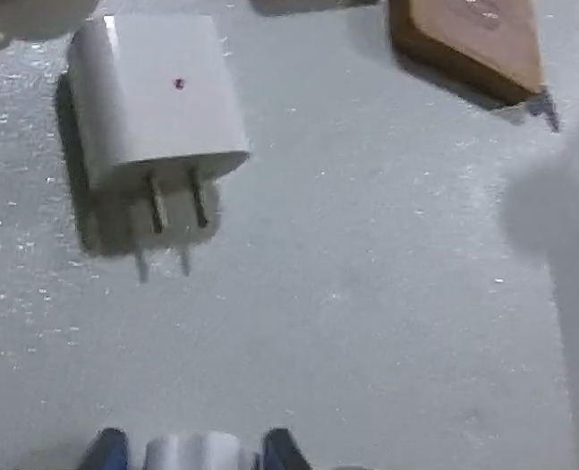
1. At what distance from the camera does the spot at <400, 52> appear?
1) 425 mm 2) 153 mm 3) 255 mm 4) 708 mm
3
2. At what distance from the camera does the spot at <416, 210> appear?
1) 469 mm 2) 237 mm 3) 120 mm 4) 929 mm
2
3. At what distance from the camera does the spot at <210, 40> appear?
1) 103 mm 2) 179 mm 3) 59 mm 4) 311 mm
2
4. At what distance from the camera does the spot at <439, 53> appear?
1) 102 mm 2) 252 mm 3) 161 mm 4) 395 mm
2
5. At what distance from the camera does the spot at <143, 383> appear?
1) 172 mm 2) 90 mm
1
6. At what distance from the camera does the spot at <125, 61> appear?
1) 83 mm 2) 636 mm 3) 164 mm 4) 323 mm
3
